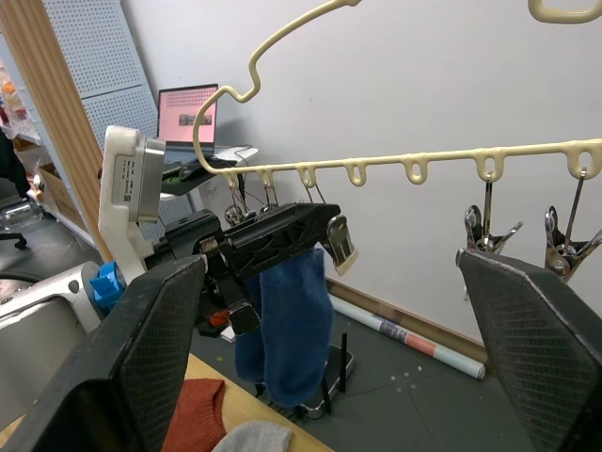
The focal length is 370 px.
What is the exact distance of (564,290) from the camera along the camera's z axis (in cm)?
7.1

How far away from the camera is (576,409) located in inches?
2.43

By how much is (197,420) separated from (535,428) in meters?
0.376

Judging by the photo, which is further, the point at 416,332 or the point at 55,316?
the point at 416,332

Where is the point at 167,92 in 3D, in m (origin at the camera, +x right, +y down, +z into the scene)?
(-0.488, -0.478, 1.347)

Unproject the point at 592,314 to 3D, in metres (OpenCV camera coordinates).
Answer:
(0.053, 0.017, 0.066)

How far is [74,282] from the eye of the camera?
17.7cm

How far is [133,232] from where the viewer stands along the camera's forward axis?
17.2cm

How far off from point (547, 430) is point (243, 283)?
15.0 centimetres

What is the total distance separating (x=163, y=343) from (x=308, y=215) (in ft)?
0.423

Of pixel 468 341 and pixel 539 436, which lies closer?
pixel 539 436

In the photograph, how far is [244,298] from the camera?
196 millimetres

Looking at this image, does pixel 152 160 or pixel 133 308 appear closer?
pixel 133 308

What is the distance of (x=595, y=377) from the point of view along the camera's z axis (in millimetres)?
58

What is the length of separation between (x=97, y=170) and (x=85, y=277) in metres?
0.336

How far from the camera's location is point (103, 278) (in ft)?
0.589

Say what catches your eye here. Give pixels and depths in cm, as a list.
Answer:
- metal clip [337,242]: 21.2 cm

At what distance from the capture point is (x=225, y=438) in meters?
0.355
